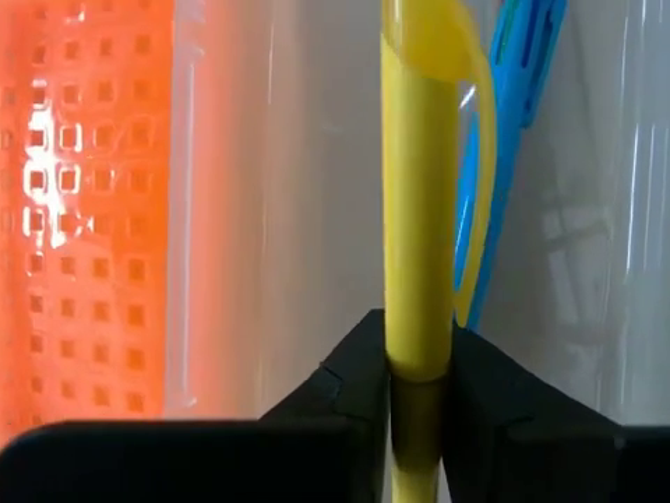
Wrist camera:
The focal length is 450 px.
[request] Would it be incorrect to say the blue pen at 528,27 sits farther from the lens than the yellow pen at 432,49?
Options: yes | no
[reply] no
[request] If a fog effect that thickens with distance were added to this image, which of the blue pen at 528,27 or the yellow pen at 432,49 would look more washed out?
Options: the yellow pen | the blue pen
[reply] the blue pen
